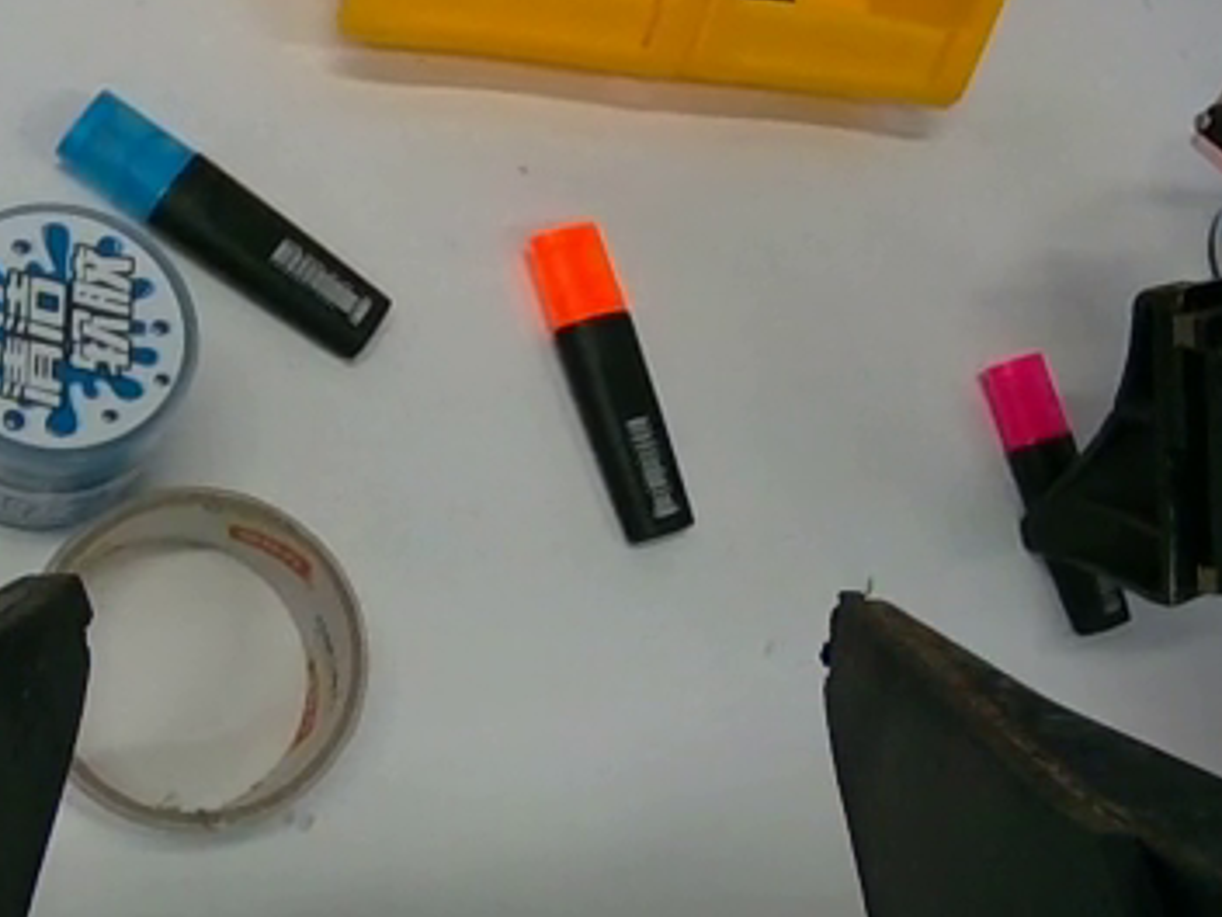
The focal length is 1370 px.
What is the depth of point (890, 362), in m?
0.50
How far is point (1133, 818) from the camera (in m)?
0.08
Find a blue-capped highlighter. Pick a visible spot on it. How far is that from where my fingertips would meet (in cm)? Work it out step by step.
Where the fingertips would meet: pixel (447, 617), depth ≈ 14.9 cm
Blue-capped highlighter: pixel (112, 147), depth ≈ 38.9 cm
Ahead = object depth − fingertip depth = 38.9 − 14.9 = 24.0 cm
Right of the fingertips ≈ -10.5 cm
Down from the fingertips ≈ -10.7 cm
Distance = √(ahead² + right² + down²) = √(24.0² + (-10.5)² + (-10.7)²) = 28.3 cm
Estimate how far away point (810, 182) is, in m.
0.51
